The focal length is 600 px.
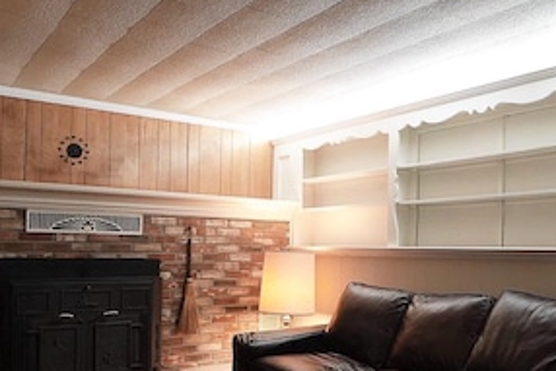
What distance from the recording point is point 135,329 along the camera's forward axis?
4327 mm

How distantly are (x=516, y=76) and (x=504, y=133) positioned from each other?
0.47m

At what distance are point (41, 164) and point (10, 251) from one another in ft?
2.26

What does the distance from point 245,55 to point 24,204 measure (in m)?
1.88

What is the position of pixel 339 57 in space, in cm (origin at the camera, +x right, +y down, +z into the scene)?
(37, -74, 356)

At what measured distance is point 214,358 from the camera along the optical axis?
487 centimetres

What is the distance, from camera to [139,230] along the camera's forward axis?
15.3 ft

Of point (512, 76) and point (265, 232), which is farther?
point (265, 232)

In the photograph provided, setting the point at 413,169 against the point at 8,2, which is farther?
the point at 413,169

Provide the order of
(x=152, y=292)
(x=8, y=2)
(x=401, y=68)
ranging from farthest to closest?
(x=152, y=292)
(x=401, y=68)
(x=8, y=2)

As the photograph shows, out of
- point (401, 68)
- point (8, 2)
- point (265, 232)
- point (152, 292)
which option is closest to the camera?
point (8, 2)

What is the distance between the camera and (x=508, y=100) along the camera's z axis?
338cm

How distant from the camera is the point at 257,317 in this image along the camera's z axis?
5133mm

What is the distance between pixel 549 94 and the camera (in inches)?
124

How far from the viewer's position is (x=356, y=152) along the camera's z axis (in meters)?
4.92

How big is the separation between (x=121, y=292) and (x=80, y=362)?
20.7 inches

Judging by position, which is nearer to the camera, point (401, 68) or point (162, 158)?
point (401, 68)

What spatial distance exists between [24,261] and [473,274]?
114 inches

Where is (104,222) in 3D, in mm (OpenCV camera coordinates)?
(-1235, 282, 4535)

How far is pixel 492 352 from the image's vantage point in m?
2.66

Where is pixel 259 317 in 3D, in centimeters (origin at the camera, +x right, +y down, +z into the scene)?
(-14, 114, 512)

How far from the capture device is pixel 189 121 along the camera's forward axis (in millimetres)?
5125

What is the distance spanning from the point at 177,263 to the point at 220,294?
17.9 inches
